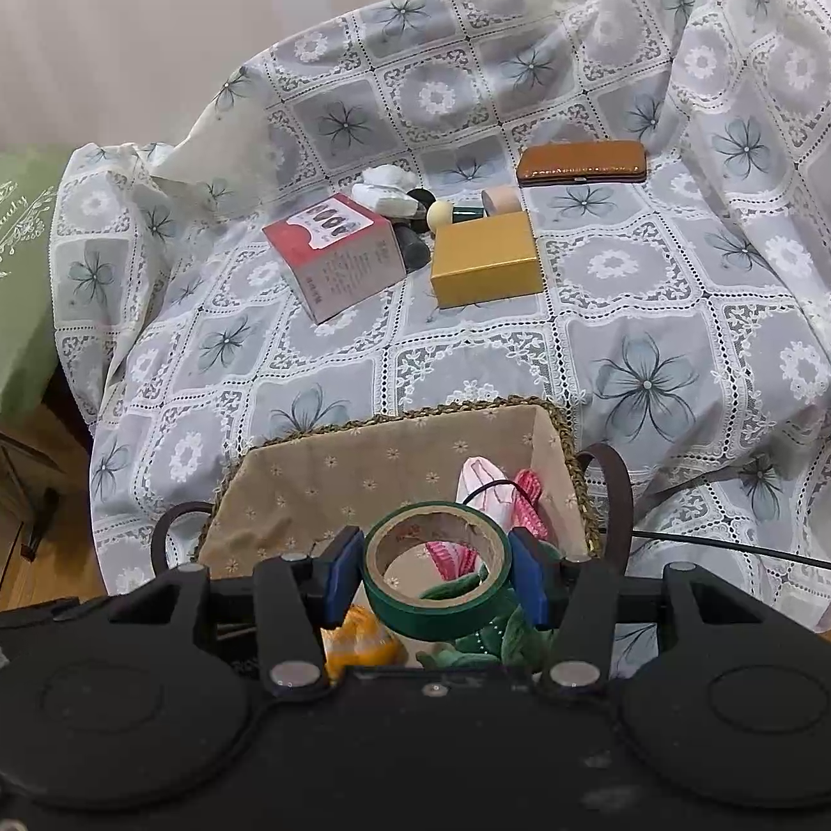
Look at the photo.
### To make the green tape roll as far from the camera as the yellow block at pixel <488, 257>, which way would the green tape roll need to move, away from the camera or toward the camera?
away from the camera

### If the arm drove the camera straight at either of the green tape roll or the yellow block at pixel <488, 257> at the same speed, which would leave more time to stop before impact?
the yellow block

